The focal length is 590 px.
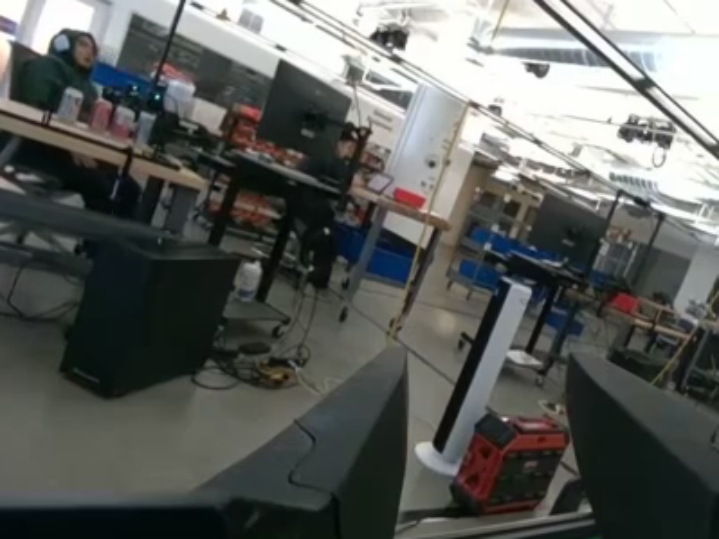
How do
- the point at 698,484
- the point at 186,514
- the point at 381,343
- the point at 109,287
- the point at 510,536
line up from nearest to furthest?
the point at 186,514 → the point at 698,484 → the point at 510,536 → the point at 109,287 → the point at 381,343

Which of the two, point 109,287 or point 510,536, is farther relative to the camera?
point 109,287

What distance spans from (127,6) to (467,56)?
250.2 cm

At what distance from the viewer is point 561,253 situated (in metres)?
3.434

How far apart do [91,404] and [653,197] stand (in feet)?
14.004

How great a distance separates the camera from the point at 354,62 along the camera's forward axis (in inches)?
186.36

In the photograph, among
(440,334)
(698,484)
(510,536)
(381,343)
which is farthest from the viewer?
(440,334)

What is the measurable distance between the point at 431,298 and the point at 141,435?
338.7cm

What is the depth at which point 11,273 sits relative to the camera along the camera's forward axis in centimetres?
284.2

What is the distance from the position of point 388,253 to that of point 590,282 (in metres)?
1.461

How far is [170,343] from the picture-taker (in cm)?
219.4

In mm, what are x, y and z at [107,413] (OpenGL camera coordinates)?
(-783, -453, -1940)

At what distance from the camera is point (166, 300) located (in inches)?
82.28

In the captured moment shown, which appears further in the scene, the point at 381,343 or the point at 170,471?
the point at 381,343

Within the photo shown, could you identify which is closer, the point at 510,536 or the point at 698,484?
the point at 698,484

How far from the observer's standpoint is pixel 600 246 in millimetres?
3413

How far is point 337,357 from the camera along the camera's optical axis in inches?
117.01

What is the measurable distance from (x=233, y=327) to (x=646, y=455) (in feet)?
9.587

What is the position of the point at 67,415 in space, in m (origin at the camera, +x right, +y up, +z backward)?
(-0.869, -0.439, -1.871)

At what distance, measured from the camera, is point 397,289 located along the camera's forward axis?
4602mm

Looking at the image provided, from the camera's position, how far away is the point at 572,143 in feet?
15.487

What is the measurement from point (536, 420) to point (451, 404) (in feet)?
1.205

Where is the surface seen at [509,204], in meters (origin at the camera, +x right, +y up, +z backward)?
(1.292, 0.560, -4.909)
